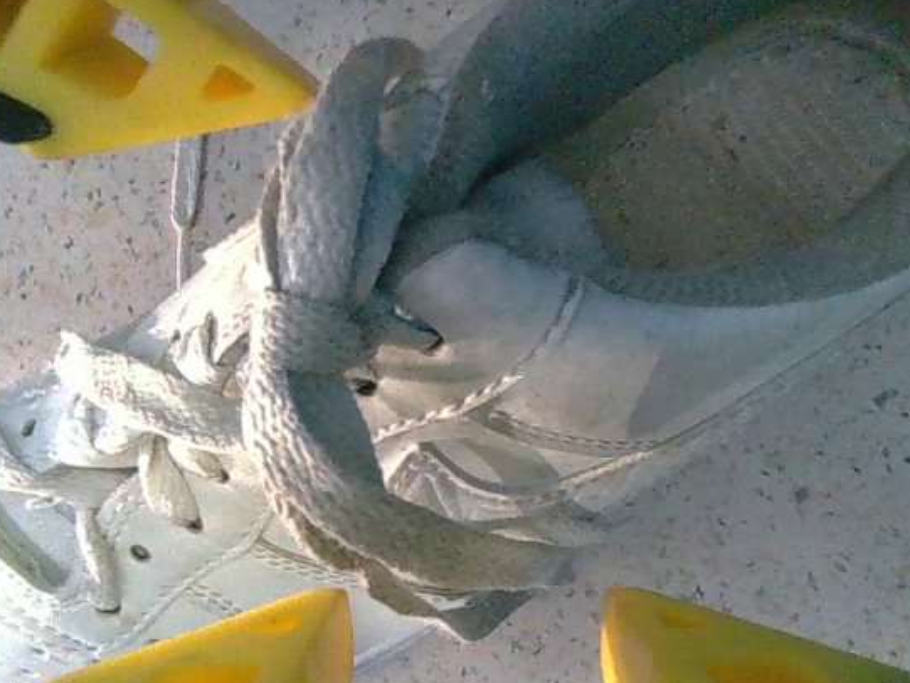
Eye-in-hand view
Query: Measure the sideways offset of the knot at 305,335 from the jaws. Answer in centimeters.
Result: left: 2
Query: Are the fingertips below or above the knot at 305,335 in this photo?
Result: below
